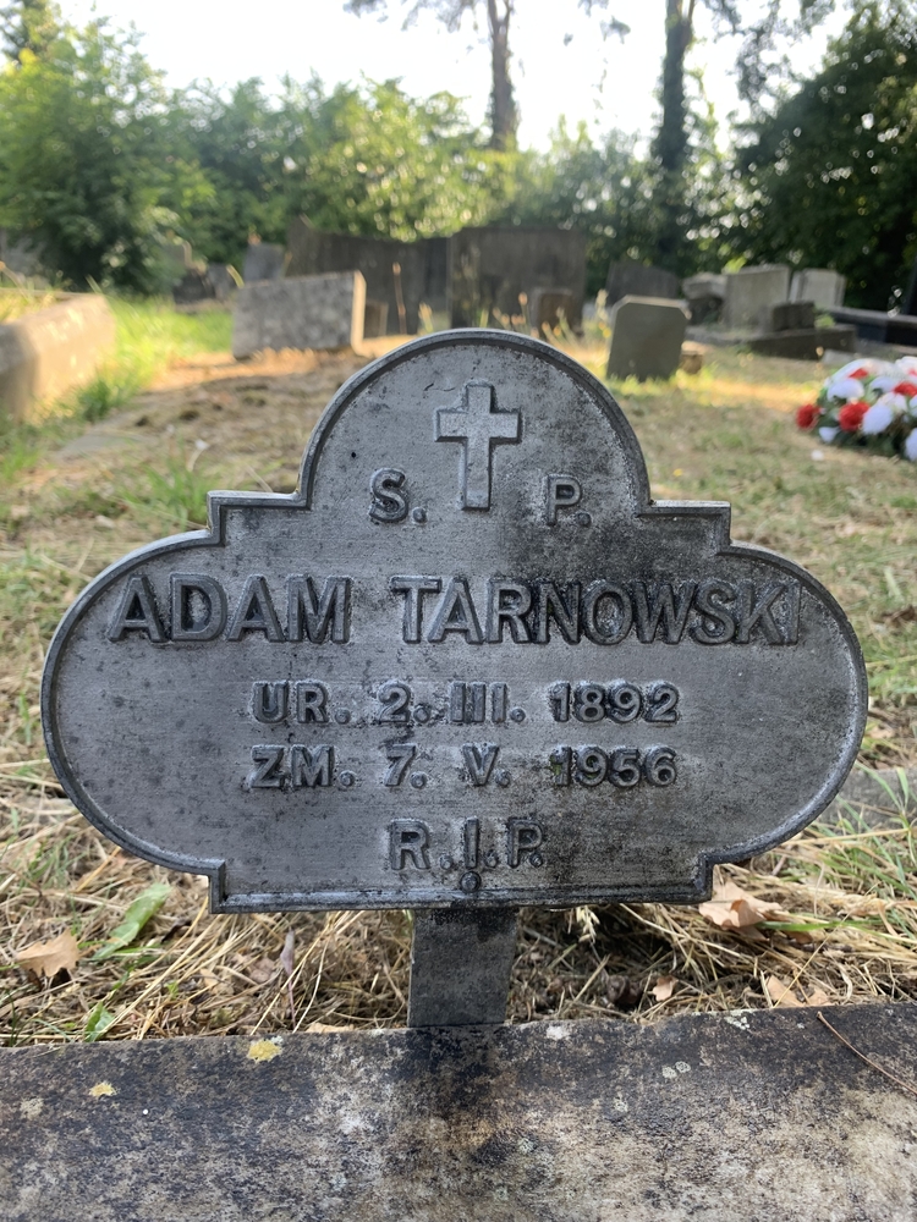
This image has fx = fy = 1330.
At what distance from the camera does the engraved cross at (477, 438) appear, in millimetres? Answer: 494 mm
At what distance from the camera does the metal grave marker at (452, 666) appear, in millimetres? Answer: 504 mm
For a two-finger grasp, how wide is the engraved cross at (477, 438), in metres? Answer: 0.031 m
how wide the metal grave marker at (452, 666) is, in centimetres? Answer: 31.0 cm
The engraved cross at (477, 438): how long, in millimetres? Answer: 48 mm
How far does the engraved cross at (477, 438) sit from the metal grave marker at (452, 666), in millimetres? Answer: 87 mm
